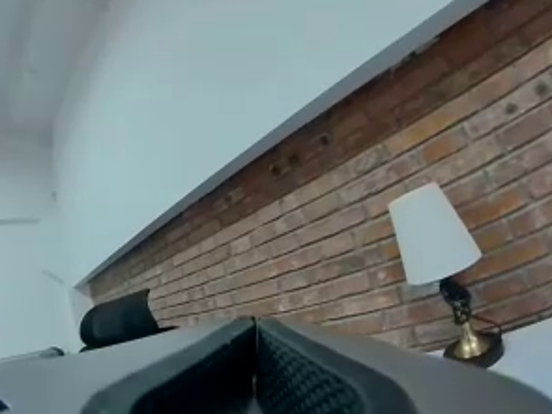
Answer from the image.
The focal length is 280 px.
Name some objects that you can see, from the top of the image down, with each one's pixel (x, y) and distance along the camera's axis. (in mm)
1. white table lamp: [435, 244]; 478 mm
2. black office chair: [124, 319]; 882 mm

